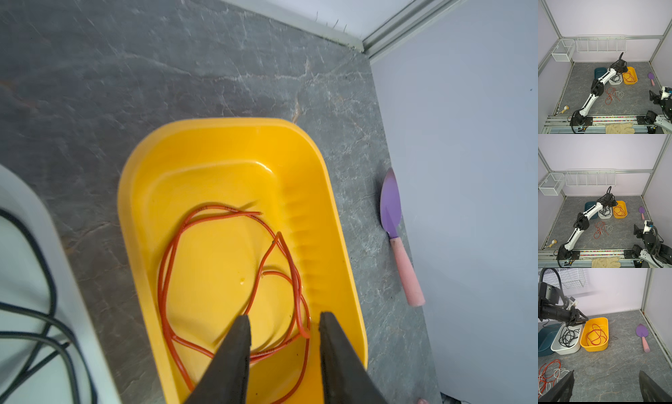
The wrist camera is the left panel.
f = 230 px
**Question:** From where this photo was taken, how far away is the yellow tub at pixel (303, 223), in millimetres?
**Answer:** 236 millimetres from the camera.

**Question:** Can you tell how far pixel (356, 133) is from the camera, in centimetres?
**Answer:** Close to 36.1 centimetres.

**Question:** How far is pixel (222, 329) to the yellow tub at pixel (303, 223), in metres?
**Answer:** Close to 0.117 metres.

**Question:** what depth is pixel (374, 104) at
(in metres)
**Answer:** 0.404 metres or so.

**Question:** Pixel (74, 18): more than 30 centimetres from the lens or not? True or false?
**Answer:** False.

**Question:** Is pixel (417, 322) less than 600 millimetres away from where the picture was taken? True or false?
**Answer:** True.

